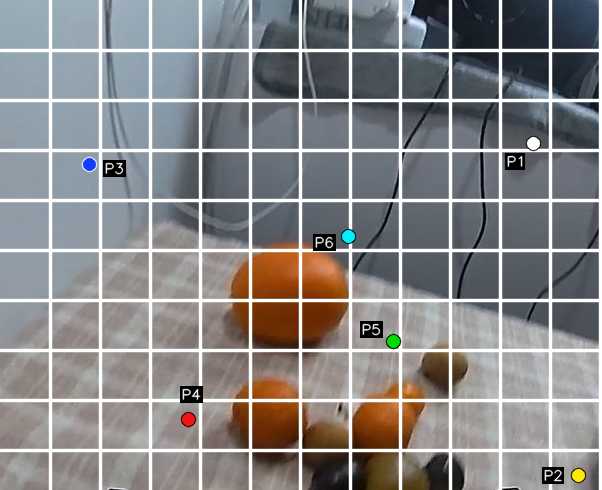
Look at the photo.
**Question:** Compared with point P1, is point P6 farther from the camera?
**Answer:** Yes

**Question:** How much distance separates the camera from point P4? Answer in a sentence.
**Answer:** Looking through the camera, point P4 is about 25 cm away.

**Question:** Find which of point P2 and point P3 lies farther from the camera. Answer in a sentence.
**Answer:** Measured from the camera, the farther of point P2 and point P3 is point P3.

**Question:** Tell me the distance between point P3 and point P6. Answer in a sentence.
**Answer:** A string stretched from point P3 to point P6 would measure 35 cm.

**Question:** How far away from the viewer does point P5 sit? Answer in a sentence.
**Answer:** Along the camera's viewing axis, point P5 is 35 cm out.

